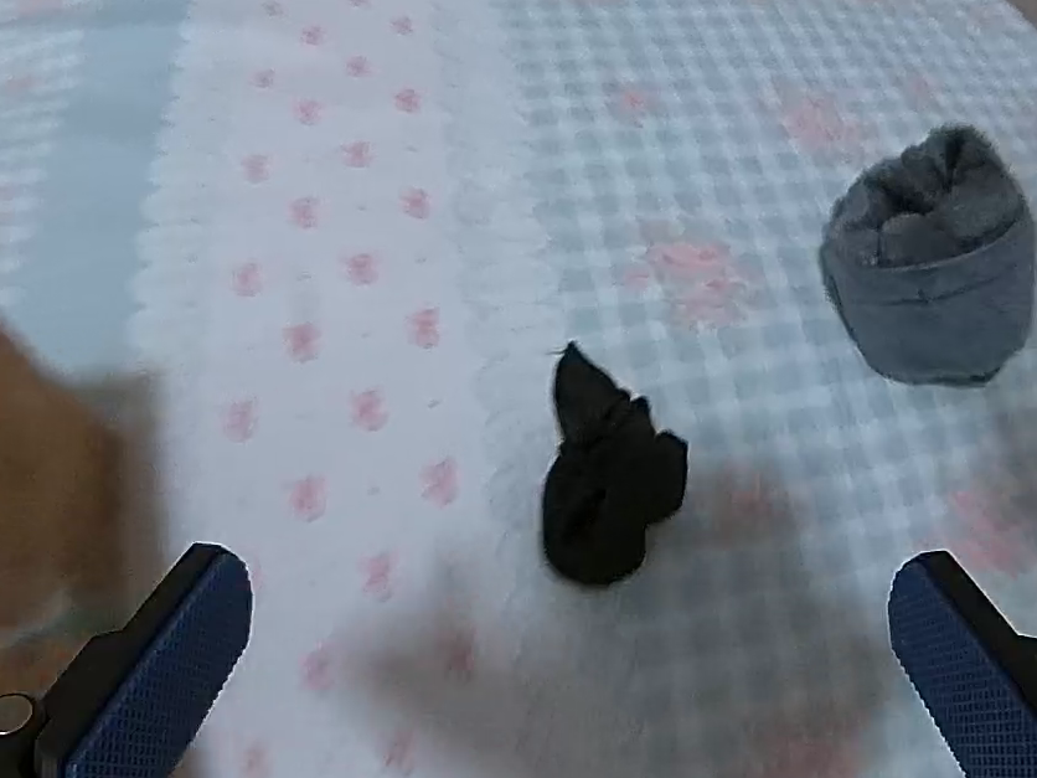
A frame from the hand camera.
Suppose the picture is rotated 270 degrees counterclockwise. Is the cardboard box at pixel 51,448 then in the bottom or top half?
[A] top
[B] bottom
A
Splitting the image down the middle, would the right piece hold more or less of the cardboard box at pixel 51,448 than the left piece?
[A] more
[B] less
B
